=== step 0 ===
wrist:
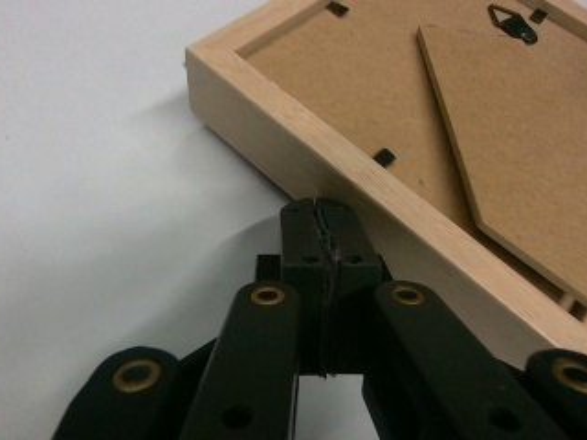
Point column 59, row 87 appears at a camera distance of 13cm.
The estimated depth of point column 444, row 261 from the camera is 9cm.
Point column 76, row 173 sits 12cm from the camera.
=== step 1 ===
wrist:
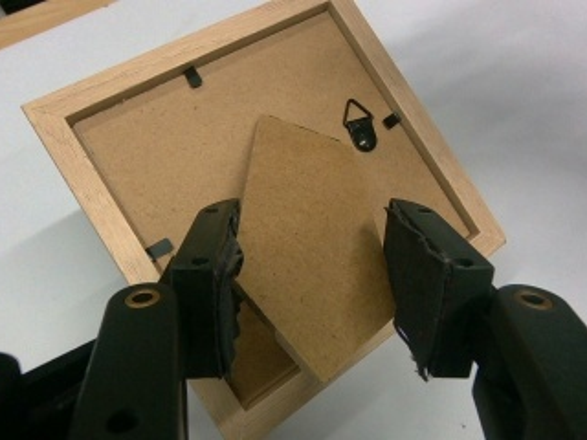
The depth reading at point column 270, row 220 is 9cm.
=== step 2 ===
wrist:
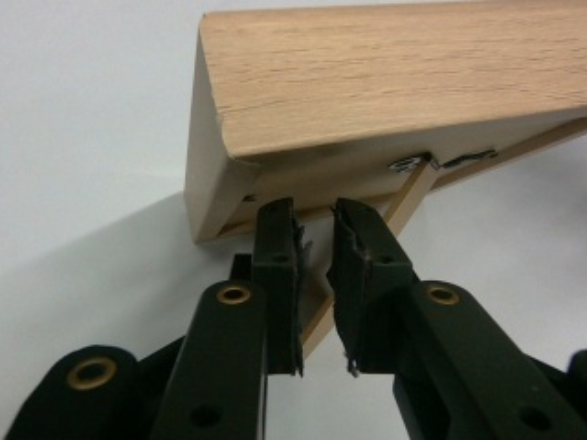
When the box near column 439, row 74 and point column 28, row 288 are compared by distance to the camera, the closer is the box near column 439, row 74.
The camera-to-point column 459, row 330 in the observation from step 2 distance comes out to 6cm.
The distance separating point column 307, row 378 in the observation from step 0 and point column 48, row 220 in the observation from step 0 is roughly 8cm.
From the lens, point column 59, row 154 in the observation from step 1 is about 10cm away.
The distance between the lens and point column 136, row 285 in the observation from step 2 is 16cm.
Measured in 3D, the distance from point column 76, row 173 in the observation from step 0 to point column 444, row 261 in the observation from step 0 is 10cm.
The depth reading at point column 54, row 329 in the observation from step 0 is 10cm.
